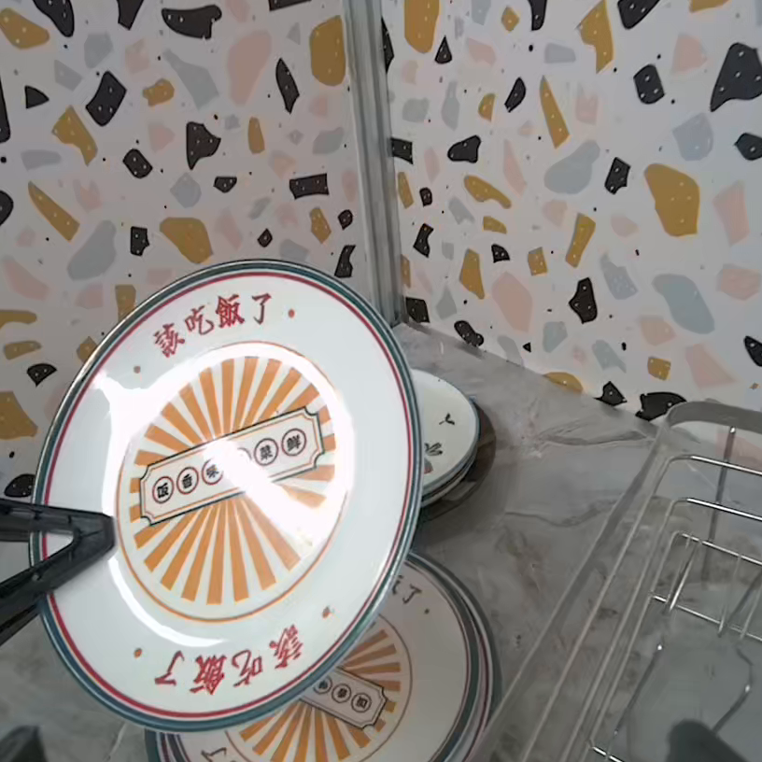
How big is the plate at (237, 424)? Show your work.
Physical size ≈ 17.7 cm
Edges: (222, 265), (238, 723)
Size in pixels = sqrt((238 - 222)^2 + (723 - 265)^2) = 458 px
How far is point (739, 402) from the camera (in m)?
0.535
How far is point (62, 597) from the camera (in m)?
0.262
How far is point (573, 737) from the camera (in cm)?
34.3
